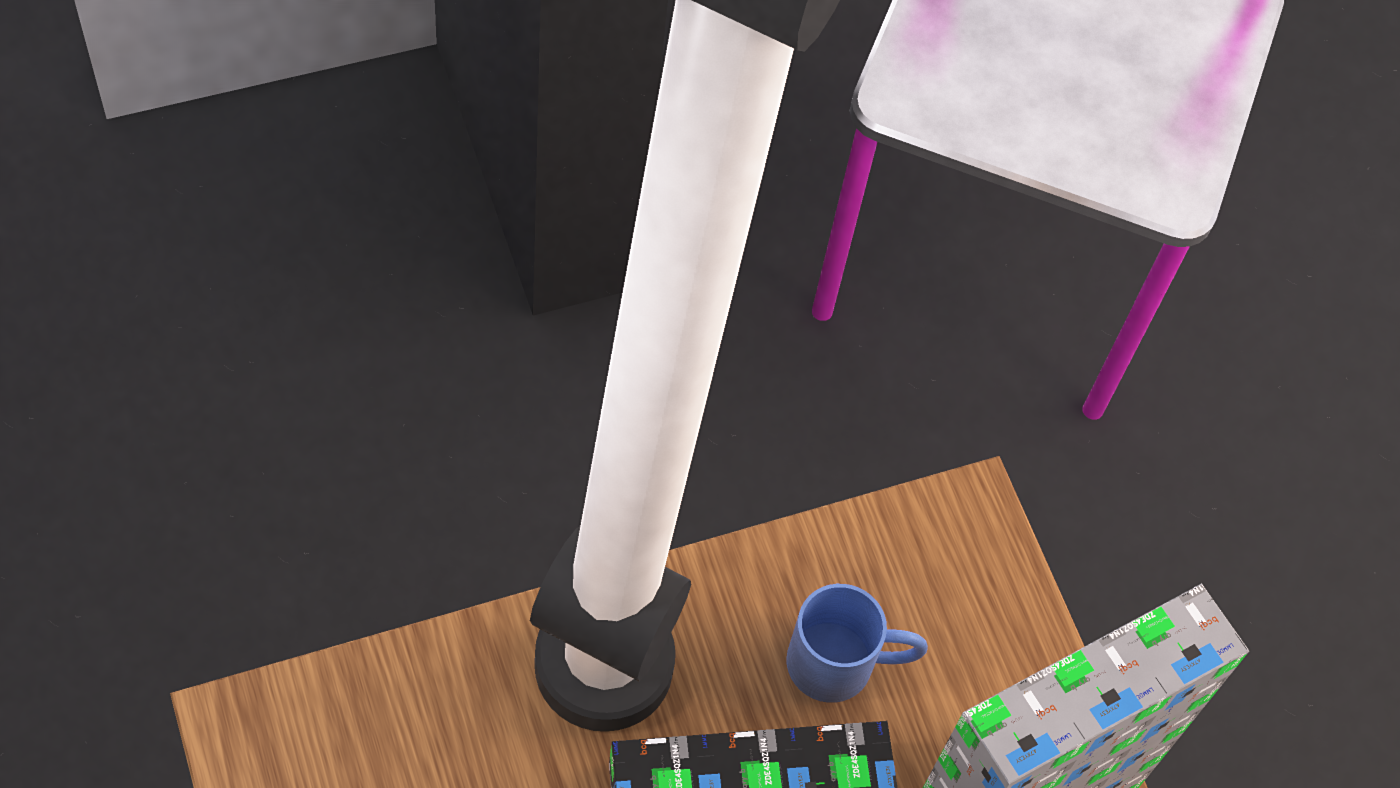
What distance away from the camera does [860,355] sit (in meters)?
2.940

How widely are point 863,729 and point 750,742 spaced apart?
8.6 cm

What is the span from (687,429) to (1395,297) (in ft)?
6.315

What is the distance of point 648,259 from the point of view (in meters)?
1.250

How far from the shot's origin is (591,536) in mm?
1507

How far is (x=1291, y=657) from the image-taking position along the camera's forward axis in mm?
2785

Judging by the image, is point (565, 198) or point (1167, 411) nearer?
point (565, 198)

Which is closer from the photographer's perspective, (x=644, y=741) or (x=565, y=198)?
(x=644, y=741)

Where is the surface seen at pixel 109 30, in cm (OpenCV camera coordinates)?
(-76.0, -46.8, 286.0)

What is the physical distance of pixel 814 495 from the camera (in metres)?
2.838

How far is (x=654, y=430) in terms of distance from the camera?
137.5cm

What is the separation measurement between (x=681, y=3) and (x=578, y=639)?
62.3 cm

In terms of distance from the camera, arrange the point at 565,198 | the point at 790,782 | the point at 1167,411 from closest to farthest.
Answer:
the point at 790,782 → the point at 565,198 → the point at 1167,411

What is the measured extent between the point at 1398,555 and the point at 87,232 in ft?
5.779

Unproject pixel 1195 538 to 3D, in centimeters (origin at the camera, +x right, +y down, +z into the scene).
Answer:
(63.6, 18.5, 285.2)

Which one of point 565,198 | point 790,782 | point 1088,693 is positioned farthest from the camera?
point 565,198

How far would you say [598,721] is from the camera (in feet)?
5.531

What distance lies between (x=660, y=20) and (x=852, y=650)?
938mm

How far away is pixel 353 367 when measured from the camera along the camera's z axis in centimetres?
287.3

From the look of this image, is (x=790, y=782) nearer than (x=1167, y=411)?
Yes

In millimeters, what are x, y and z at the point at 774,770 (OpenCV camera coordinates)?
(55, 279, 1649)

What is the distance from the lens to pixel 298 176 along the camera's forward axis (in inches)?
118.19

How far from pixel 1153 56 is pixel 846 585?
116.2 cm
